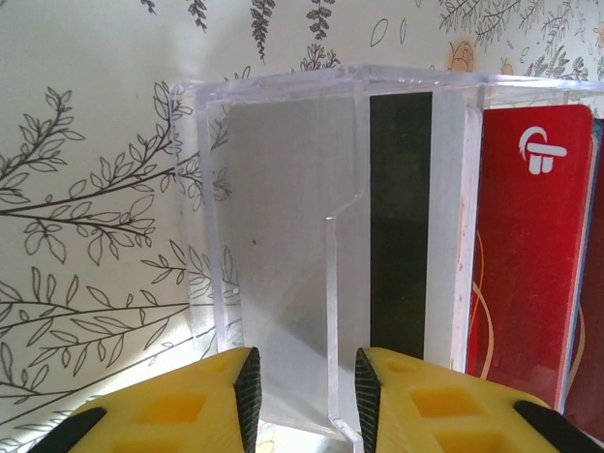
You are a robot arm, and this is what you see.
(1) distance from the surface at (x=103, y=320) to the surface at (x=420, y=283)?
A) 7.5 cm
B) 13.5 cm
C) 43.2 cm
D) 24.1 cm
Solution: A)
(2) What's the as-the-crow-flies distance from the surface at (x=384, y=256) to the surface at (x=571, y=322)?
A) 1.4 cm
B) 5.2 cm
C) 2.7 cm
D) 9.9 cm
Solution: B)
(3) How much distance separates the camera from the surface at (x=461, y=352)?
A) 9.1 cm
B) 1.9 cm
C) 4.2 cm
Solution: A)
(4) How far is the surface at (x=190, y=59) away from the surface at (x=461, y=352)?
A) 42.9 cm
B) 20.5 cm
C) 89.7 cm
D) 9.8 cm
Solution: D)
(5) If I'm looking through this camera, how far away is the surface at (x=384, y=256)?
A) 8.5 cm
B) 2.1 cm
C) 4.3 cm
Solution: A)
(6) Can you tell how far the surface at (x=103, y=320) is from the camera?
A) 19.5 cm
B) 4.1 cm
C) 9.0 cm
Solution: C)
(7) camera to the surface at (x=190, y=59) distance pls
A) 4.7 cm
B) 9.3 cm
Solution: B)
